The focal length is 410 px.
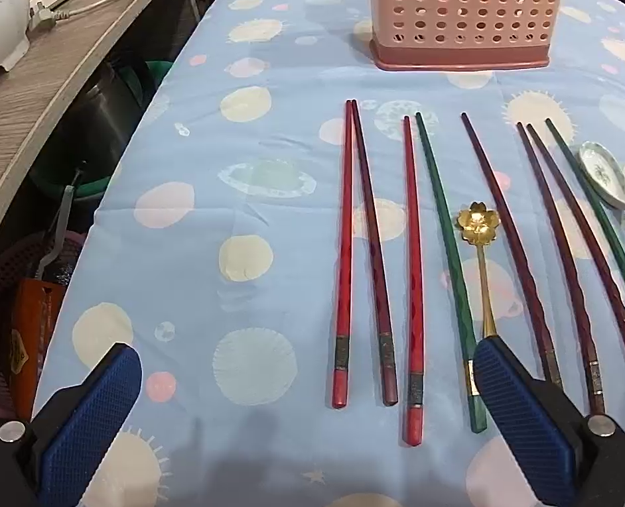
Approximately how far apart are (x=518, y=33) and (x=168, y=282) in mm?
368

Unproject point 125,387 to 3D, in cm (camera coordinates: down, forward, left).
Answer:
(3.8, 9.9, 5.1)

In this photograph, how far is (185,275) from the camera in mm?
256

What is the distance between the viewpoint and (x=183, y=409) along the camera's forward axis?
0.694ft

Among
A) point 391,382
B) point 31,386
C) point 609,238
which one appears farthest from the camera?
point 31,386

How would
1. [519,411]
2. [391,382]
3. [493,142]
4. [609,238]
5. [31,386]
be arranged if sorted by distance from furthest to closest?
[31,386] → [493,142] → [609,238] → [391,382] → [519,411]

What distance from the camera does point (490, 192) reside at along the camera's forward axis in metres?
0.265

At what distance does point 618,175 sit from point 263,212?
27.9cm

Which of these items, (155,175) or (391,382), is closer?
(391,382)

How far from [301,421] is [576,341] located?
6.57 inches

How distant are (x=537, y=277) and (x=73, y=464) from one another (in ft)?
0.831

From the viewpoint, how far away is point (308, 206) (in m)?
0.275

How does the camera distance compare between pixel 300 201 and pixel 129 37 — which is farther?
pixel 129 37

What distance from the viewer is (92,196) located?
1.733 ft

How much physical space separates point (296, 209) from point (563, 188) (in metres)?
0.199

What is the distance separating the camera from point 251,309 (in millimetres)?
240

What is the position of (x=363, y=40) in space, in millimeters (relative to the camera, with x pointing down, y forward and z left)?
(-218, 377, -54)

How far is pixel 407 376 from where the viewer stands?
21.1cm

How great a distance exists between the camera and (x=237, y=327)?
0.235 meters

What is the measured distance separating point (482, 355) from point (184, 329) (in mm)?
180

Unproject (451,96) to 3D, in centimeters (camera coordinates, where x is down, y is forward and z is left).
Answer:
(-13.3, 31.8, -12.1)

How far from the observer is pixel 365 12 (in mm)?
412

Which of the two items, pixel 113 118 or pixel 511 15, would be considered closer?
pixel 511 15
